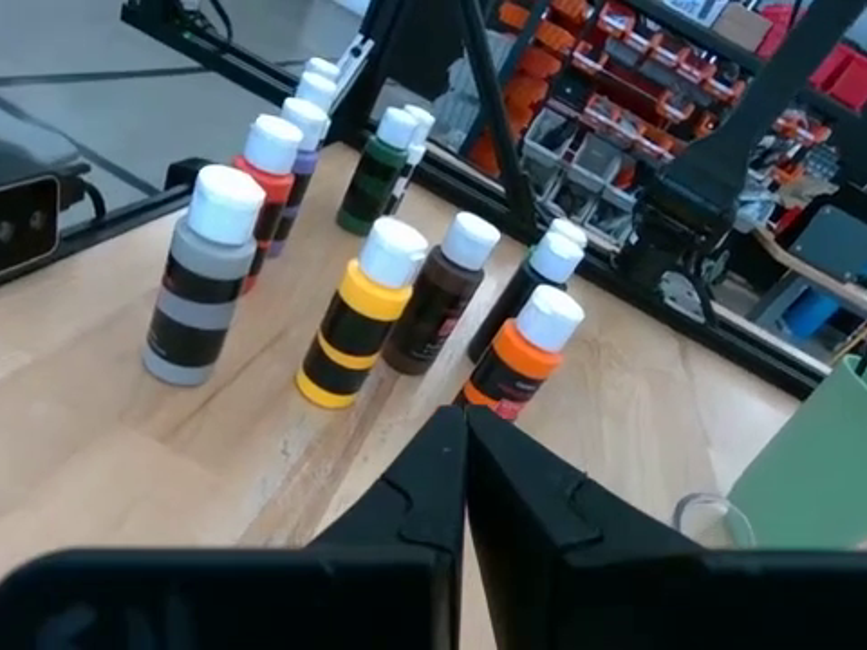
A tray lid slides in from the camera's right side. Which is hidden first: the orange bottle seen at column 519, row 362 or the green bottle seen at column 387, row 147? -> the orange bottle
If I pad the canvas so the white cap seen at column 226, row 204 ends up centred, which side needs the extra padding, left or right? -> left
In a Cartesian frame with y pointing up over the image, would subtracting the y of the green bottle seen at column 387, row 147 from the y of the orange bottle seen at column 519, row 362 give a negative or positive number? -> negative
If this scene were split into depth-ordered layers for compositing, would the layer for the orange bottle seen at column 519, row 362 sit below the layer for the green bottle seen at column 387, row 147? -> no
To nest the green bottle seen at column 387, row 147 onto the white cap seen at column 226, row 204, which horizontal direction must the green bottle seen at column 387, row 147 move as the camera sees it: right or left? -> left
